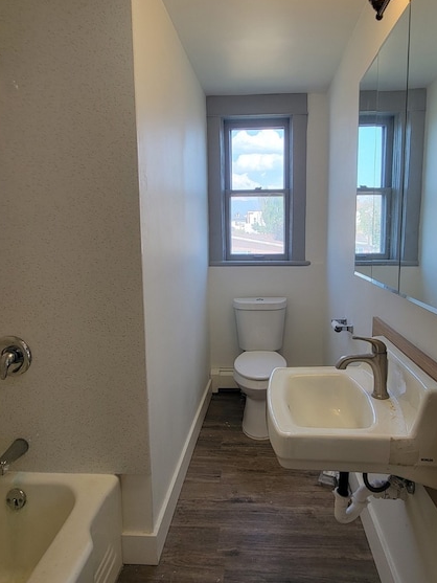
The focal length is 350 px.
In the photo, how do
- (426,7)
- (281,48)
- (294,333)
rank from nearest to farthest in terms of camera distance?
(426,7), (281,48), (294,333)

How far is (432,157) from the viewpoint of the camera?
89 centimetres

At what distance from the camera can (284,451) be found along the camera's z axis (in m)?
1.05

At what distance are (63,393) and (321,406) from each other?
1.04m

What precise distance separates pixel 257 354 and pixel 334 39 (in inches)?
79.1

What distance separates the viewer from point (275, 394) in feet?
4.25

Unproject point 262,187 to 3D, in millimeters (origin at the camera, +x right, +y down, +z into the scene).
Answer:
(380, -864, 2811)

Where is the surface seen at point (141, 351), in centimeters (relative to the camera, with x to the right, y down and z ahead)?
(-29, 22, 137)

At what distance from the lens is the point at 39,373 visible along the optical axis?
4.68 feet

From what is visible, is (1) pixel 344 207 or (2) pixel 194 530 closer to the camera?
(2) pixel 194 530

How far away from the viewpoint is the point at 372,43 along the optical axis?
1443mm

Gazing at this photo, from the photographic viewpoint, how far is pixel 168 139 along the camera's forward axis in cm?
165

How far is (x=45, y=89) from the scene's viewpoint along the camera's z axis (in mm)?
1249

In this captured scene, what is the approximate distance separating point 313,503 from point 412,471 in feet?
3.17

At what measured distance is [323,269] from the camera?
2747mm

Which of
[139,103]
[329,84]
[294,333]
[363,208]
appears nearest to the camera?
[139,103]

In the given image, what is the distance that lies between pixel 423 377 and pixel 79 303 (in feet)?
3.97

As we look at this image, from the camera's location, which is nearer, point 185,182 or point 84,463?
point 84,463

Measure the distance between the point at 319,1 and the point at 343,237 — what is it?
1.18m

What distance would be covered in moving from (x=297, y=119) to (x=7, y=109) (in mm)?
2022

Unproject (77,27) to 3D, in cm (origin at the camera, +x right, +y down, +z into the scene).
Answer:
(-48, -92, 120)

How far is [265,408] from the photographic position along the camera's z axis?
2.36 metres

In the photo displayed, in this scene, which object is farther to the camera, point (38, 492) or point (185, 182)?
point (185, 182)
